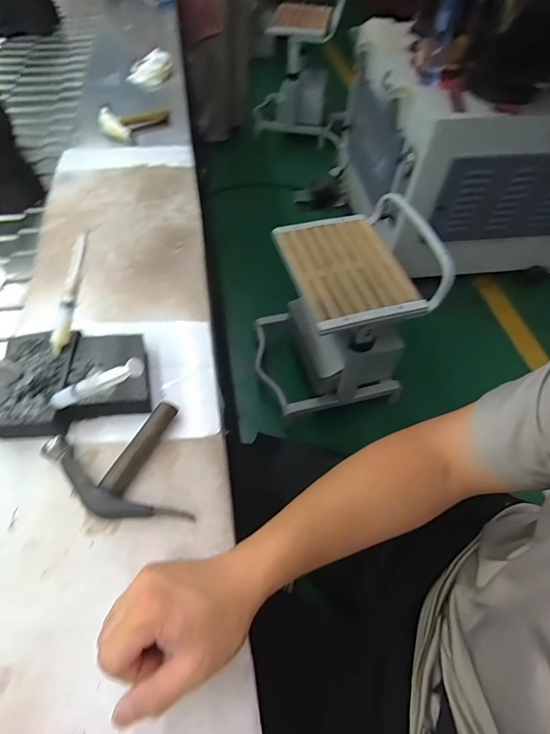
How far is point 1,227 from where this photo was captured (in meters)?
0.77

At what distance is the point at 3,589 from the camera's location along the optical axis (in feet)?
1.17

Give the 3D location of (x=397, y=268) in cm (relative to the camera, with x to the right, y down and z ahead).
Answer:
(31.3, -25.1, 102.7)

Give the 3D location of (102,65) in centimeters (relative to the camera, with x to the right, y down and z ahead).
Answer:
(-47.2, -82.6, 110.4)

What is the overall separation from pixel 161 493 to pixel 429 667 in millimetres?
325

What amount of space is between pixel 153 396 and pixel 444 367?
131.8 cm

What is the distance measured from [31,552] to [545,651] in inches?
16.48

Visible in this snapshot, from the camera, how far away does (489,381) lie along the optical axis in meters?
1.56

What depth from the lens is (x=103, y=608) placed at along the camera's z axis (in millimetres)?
353

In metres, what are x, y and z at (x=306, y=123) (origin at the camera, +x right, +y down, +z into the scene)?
(0.168, -1.310, 2.170)

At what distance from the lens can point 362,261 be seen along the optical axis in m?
1.03

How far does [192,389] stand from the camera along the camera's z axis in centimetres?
48.8

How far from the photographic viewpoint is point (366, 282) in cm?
100.4

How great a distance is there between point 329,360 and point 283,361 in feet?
0.69

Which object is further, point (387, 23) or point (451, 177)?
point (387, 23)

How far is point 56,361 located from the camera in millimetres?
458

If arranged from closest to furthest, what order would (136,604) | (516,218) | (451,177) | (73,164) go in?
1. (136,604)
2. (73,164)
3. (451,177)
4. (516,218)

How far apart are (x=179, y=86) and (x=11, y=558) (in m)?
1.15

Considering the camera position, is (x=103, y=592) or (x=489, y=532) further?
(x=489, y=532)

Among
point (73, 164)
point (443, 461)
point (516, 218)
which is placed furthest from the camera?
point (516, 218)

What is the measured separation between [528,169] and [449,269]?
0.67m

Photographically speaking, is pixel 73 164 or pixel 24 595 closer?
pixel 24 595

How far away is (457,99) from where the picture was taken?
1.19 meters
